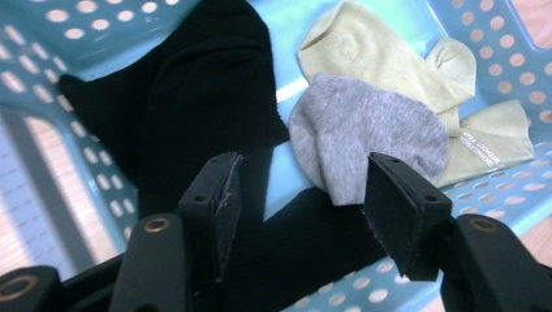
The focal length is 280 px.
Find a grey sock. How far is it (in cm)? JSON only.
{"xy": [356, 120], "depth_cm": 18.8}
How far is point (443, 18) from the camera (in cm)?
22.6
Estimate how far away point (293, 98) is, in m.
0.200
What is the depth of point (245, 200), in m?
0.182
